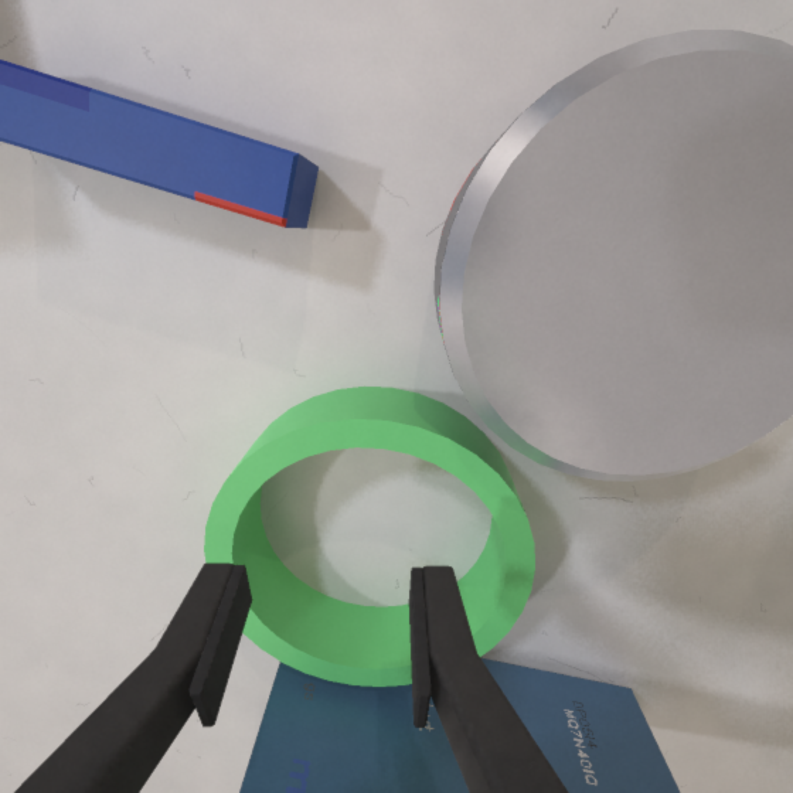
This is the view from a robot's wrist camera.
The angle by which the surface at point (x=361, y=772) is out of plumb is 0°.
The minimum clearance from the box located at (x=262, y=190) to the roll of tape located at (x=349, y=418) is 4 cm.
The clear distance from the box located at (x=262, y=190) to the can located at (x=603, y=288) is 3 cm.
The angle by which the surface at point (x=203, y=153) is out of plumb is 90°.
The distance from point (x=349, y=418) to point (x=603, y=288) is 6 cm.
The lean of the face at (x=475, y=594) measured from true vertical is 0°.
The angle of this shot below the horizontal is 69°.
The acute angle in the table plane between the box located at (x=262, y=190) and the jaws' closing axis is 14°.
